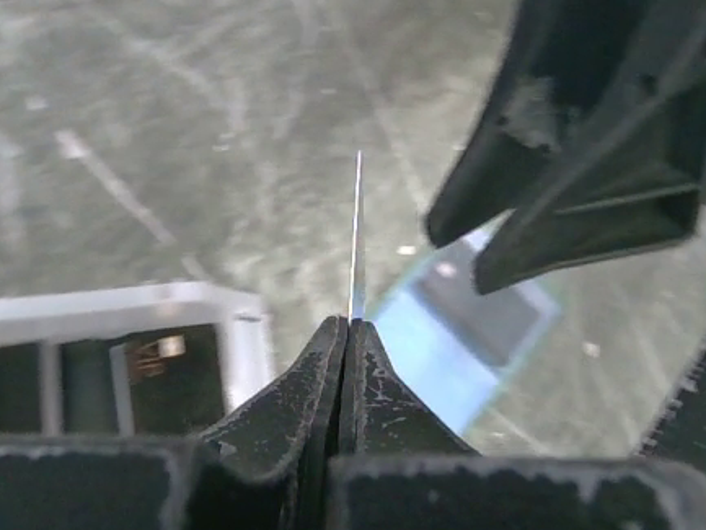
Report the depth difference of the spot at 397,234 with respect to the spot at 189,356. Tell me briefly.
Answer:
by 7.6 cm
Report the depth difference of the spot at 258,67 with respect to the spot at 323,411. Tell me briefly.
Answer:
by 36.9 cm
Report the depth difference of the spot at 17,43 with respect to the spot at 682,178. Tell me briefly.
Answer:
by 20.9 cm
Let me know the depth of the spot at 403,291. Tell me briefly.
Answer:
43.9 cm, roughly.
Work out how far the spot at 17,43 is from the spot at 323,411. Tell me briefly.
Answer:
42.4 cm
